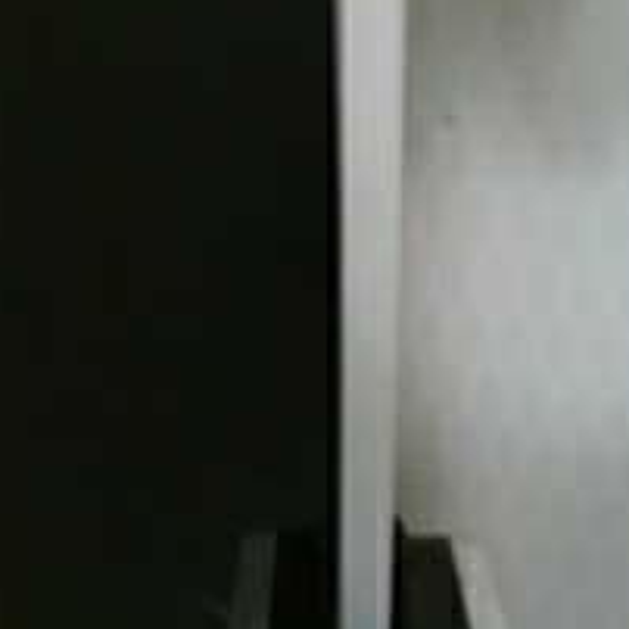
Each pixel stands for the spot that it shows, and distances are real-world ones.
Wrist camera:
The spot at pixel (x=412, y=35) and the spot at pixel (x=23, y=459) are 10.3 cm apart.
Looking at the spot at pixel (x=23, y=459) and the spot at pixel (x=412, y=35), the one further back is the spot at pixel (x=23, y=459).
The camera's distance to the spot at pixel (x=10, y=207) is greater than its distance to the spot at pixel (x=512, y=316) by 2.2 cm.
From where the picture was taken, the spot at pixel (x=228, y=141) is about 9.2 cm away.
The distance between the lens and the spot at pixel (x=101, y=141) is 9.9 cm.
The photo places the spot at pixel (x=138, y=73) at a depth of 9.4 cm.
